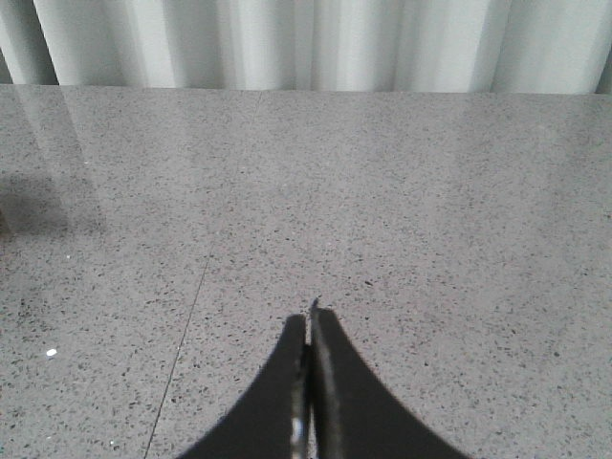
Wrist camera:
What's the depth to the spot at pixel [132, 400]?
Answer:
10.6 inches
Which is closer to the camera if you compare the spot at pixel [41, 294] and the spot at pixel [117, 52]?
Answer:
the spot at pixel [41, 294]
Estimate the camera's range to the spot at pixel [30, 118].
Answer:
22.2 inches
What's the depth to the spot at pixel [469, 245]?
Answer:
14.8 inches
